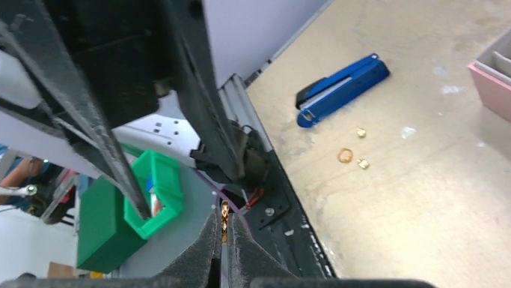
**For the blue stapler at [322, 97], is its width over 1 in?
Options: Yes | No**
Yes

